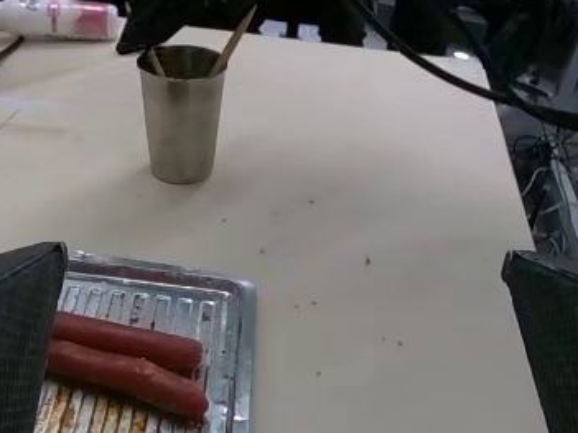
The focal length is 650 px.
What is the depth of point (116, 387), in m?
0.295
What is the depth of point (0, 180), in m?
0.456
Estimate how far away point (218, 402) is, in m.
0.298
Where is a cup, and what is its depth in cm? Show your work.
Pixel: (180, 121)
Endpoints: (177, 49), (194, 181)
Size in pixels = sqrt((194 - 177)^2 + (181 - 49)^2) = 133 px
Actual size: about 9.3 cm
Distance = focal length * actual size / size in pixels = 650 * 9.3 / 133 = 45.5 cm
